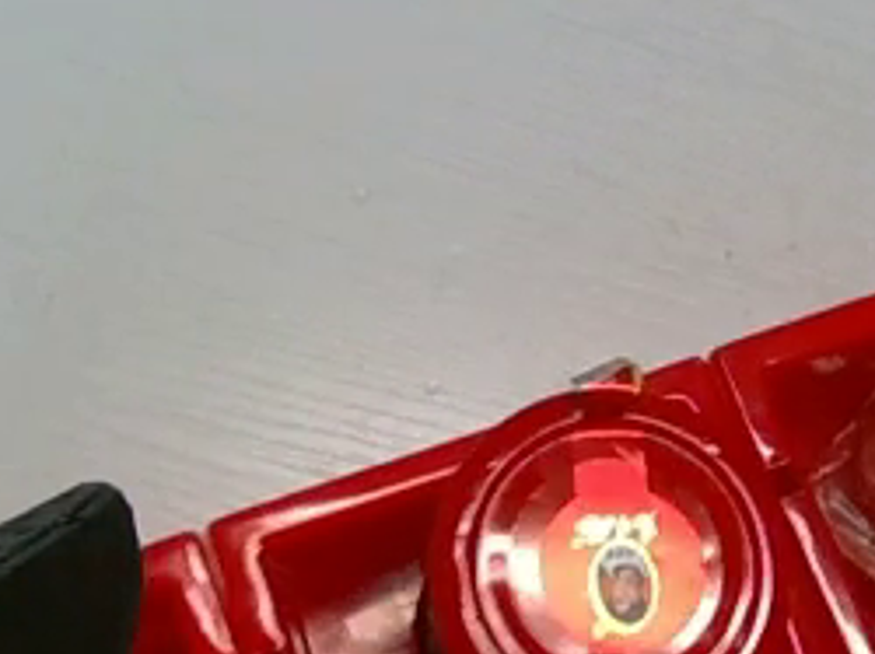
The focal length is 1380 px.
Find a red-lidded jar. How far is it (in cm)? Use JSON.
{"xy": [600, 571], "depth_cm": 24.2}
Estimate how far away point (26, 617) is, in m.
0.119
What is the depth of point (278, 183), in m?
0.400
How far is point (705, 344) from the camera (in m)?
0.403
